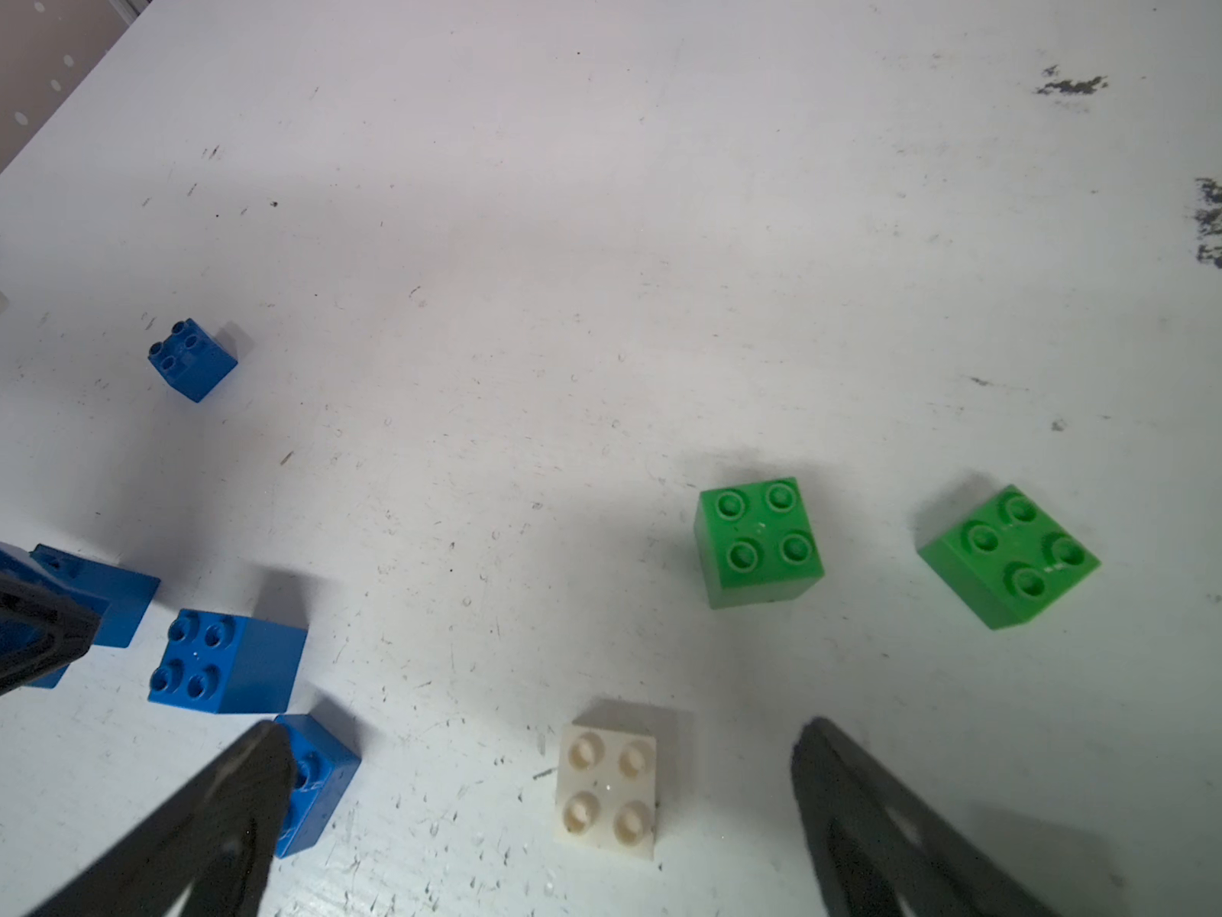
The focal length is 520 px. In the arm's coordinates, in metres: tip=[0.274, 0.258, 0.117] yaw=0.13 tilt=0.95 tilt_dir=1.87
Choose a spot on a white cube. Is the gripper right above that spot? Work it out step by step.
White cube: pixel (611, 787)
Going straight down, the gripper lands at: (604, 741)
Gap right in the image: about 0.002 m
Gap up in the image: about -0.011 m
Image right, in the arm's axes = (cos(yaw), sin(yaw)) = (cos(0.13), sin(0.13)) = (0.992, 0.130)
Image up, in the arm's axes = (-sin(yaw), cos(yaw)) = (-0.130, 0.992)
Move = gap right * image right + gap up * image up = 0.002 * (0.992, 0.130) + (-0.011) * (-0.130, 0.992) = (0.003, -0.011) m
Goal = tip + move = (0.274, 0.258) + (0.003, -0.011) = (0.277, 0.247) m
Distance to move = sqrt(0.003^2 + (-0.011)^2) = 0.011 m
Lined up (within 0.02 m)? 0.011 < 0.02, so yes
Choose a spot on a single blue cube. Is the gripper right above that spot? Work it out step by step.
Single blue cube: pixel (193, 359)
Going straight down, the gripper lands at: (604, 741)
Gap right in the image: about -0.217 m
Gap up in the image: about 0.173 m
Image right, in the arm's axes = (cos(yaw), sin(yaw)) = (cos(0.13), sin(0.13)) = (0.992, 0.130)
Image up, in the arm's axes = (-sin(yaw), cos(yaw)) = (-0.130, 0.992)
Move = gap right * image right + gap up * image up = -0.217 * (0.992, 0.130) + 0.173 * (-0.130, 0.992) = (-0.238, 0.143) m
Goal = tip + move = (0.274, 0.258) + (-0.238, 0.143) = (0.036, 0.401) m
Distance to move = sqrt((-0.238)^2 + 0.143^2) = 0.278 m
Lined up (within 0.02 m)? 0.278 >= 0.02, so no
